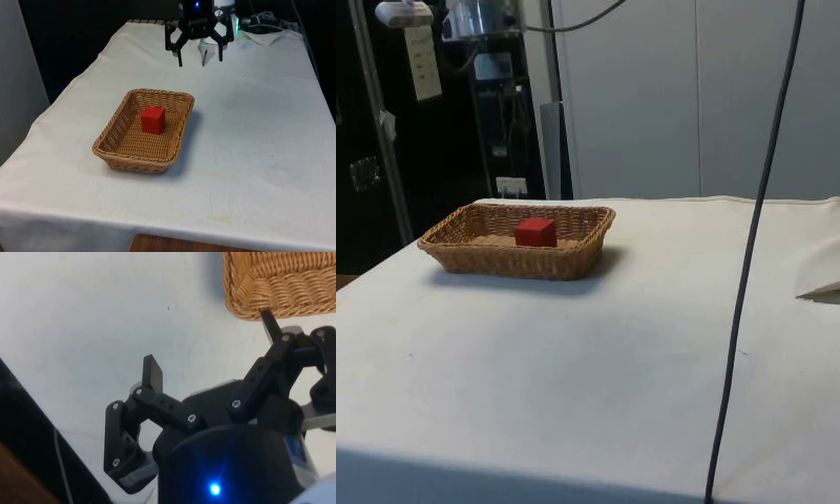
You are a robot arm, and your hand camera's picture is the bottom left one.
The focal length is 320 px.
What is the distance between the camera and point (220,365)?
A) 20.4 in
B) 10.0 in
A
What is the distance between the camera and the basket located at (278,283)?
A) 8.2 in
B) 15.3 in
B
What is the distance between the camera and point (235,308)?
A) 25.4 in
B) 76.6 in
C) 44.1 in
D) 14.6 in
D
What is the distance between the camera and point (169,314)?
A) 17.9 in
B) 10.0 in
A
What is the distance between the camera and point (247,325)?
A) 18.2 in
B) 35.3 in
A
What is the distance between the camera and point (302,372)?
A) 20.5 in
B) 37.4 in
A
